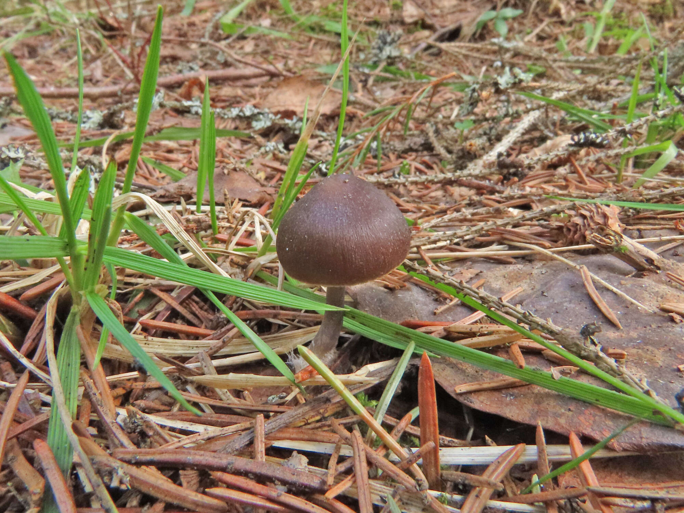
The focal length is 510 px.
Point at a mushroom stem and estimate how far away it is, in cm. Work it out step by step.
Pixel: (329, 325)
Opposite edges: (320, 358), (339, 286)
Apparent size = sqrt((339 - 320)^2 + (358 - 286)^2) = 74 px
Actual size: about 1.2 cm
Depth = focal length * actual size / apparent size = 510 * 1.2 / 74 = 8.3 cm
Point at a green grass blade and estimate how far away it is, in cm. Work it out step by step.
Pixel: (490, 361)
Opposite edges: (261, 275), (678, 419)
Apparent size = sqrt((678 - 261)^2 + (419 - 275)^2) = 441 px
Actual size: about 6.2 cm
Depth = focal length * actual size / apparent size = 510 * 6.2 / 441 = 7.2 cm
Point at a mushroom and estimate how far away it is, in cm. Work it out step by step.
Pixel: (341, 242)
Opposite edges: (311, 349), (362, 180)
Apparent size = sqrt((362 - 311)^2 + (349 - 180)^2) = 177 px
Actual size: about 2.6 cm
Depth = focal length * actual size / apparent size = 510 * 2.6 / 177 = 7.5 cm
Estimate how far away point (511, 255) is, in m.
0.098
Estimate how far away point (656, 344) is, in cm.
7.5
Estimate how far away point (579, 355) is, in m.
0.068
